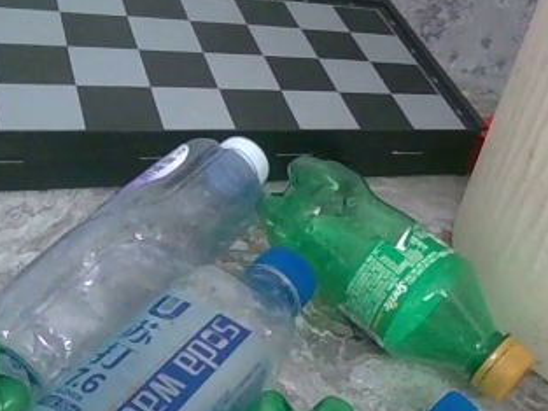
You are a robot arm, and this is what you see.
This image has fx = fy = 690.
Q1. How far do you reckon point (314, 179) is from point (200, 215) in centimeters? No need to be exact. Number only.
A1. 6

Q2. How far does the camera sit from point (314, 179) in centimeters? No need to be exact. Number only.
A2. 36

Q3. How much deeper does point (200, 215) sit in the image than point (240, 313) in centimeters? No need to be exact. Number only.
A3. 6

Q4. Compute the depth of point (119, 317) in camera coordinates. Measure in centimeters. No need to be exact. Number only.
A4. 28

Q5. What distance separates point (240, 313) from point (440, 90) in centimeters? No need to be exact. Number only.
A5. 28

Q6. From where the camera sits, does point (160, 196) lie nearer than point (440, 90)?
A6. Yes

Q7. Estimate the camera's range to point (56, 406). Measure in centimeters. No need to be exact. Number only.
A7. 24

